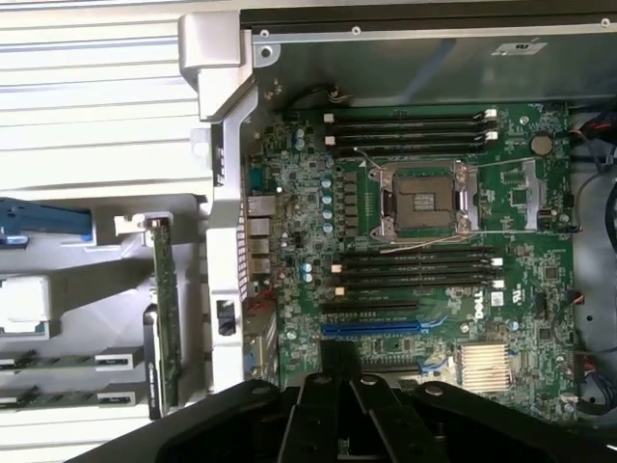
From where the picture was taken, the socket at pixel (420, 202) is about 14 in away.
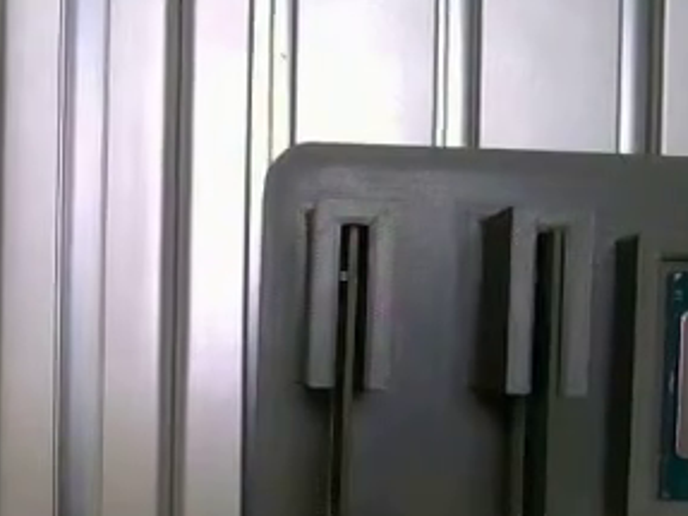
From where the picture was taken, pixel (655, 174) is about 8 in away.
